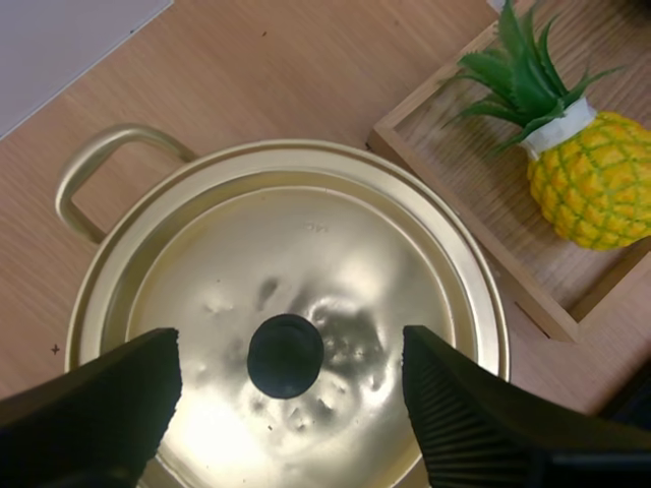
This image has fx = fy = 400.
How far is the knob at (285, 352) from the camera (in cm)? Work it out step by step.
Physical size ≈ 3.0 cm
Endpoints: (285, 314), (285, 399)
Size in pixels = 399 − 314 = 85 px
Depth = focal length × physical size ÷ size in pixels = 400 × 3.0 ÷ 85 = 14.1 cm
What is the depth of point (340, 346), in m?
0.155
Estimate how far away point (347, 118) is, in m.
0.243
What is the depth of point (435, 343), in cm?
10.0
